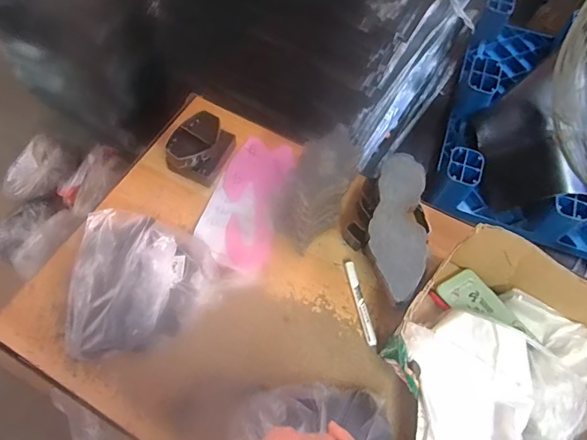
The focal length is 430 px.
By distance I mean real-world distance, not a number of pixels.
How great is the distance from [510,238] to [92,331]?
2.137ft

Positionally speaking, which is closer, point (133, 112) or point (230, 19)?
point (230, 19)

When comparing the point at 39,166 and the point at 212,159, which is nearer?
the point at 212,159

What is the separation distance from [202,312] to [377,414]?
0.303 metres

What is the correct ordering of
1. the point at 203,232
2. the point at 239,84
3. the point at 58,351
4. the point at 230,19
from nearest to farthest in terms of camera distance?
1. the point at 58,351
2. the point at 203,232
3. the point at 230,19
4. the point at 239,84

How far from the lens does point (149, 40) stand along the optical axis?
47.49 inches

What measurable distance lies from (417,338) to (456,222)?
0.240 meters

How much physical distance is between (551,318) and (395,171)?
1.124ft

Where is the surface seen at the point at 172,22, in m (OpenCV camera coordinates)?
(-0.332, -0.536, 1.167)

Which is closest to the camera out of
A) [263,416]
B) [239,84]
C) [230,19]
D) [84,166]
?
[263,416]

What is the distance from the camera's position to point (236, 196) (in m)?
0.825

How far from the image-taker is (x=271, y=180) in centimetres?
84.5

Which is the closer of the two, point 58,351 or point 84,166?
point 58,351

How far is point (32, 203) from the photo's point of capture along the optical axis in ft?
5.046

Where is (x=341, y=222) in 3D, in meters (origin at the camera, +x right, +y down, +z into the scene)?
(0.089, 0.006, 0.821)

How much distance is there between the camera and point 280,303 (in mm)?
727

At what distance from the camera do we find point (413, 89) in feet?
4.750

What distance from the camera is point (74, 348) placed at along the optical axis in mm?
646

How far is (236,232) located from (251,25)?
67.6 cm

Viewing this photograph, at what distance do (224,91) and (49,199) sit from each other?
2.664ft

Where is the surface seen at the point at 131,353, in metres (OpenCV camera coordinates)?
(-0.258, 0.212, 0.660)

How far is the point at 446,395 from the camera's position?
633 mm

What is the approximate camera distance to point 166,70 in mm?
1265
